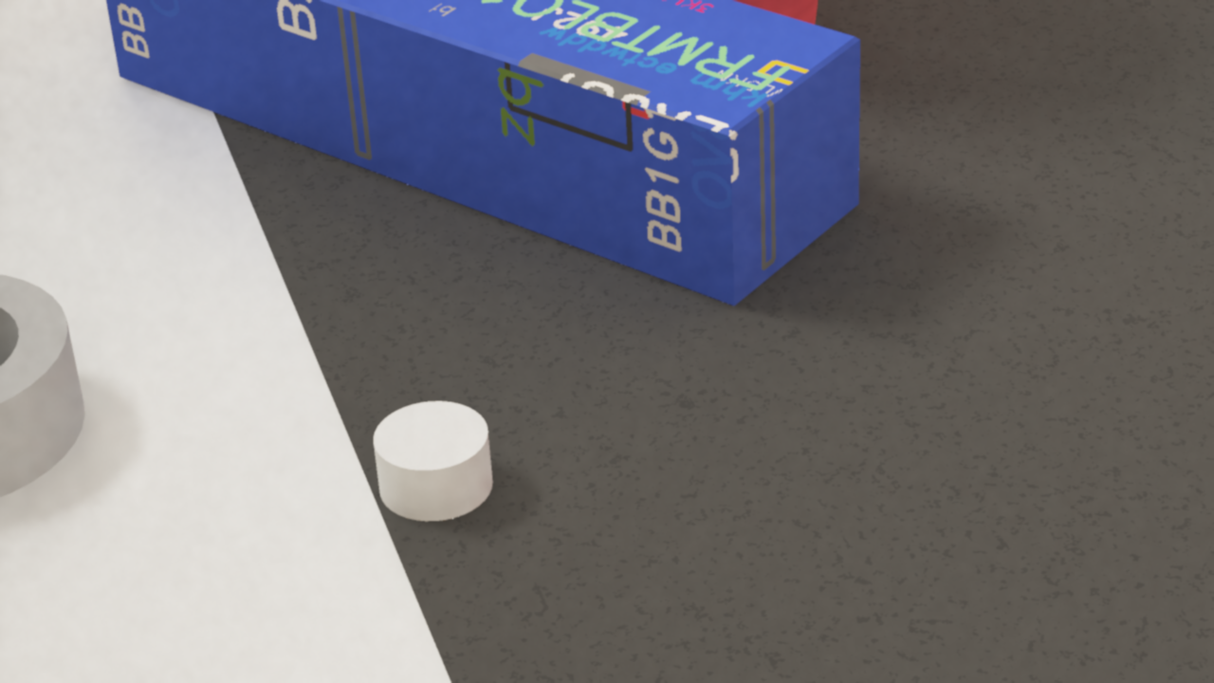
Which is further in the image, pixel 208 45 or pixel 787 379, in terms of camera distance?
pixel 208 45

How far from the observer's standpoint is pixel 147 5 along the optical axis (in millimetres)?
560

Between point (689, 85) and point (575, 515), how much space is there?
0.092 meters

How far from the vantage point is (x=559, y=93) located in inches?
19.40

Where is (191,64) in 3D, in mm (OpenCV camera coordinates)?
(-92, -61, 561)

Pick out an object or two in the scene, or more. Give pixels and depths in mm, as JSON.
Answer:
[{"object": "cap", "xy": [433, 461], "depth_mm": 438}]

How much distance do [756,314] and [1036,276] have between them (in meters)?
0.056

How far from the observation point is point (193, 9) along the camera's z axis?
551 mm

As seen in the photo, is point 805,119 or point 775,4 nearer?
point 805,119

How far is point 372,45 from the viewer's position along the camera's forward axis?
0.520 meters

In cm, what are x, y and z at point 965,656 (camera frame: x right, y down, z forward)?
(5.8, 5.1, 40.7)

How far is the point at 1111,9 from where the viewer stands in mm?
585

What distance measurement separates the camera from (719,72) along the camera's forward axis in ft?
1.602

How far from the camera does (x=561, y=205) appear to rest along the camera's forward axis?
508 millimetres

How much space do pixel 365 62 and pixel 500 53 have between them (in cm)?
3.8

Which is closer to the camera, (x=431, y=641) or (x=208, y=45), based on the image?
(x=431, y=641)

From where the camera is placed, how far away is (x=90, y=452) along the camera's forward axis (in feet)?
1.523

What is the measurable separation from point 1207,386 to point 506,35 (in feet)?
0.500
